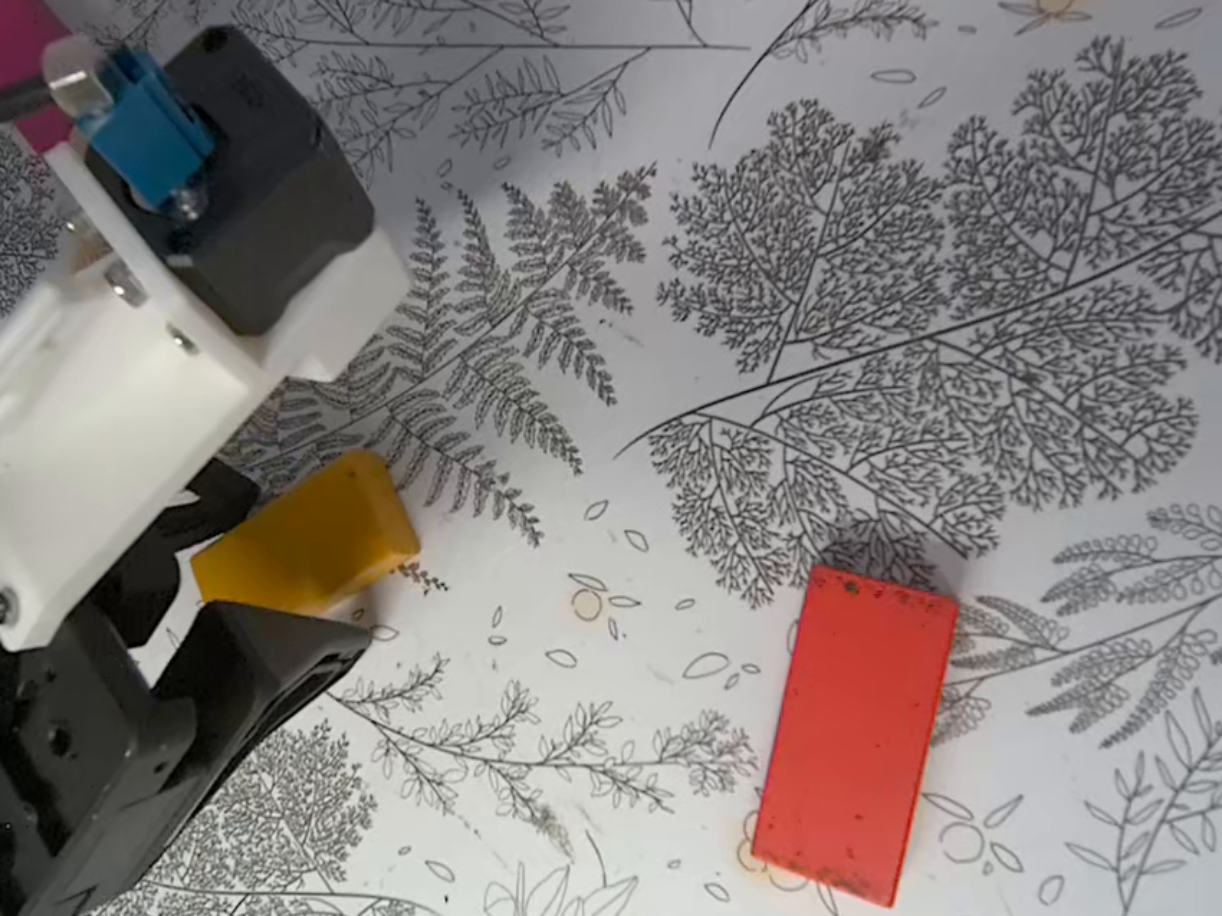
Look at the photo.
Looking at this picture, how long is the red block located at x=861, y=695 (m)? Approximately 0.059 m
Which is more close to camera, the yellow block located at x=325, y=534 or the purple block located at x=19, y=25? The yellow block
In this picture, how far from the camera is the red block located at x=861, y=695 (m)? Approximately 0.198 m
